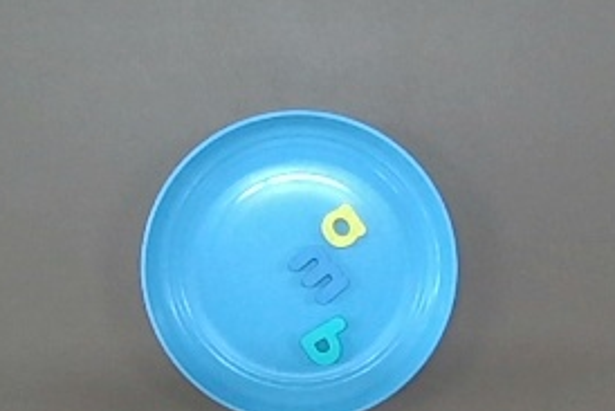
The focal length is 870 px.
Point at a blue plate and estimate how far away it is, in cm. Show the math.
Location: (198, 333)
Edges: (140, 268), (459, 268)
Span in the image = 459 - 140 = 319 px
True span ≈ 19.9 cm
Distance = focal length · true span / span in the image = 870 · 19.9 / 319 = 54.3 cm
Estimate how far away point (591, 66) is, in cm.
55.4
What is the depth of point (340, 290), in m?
0.562
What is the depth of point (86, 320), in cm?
57.2
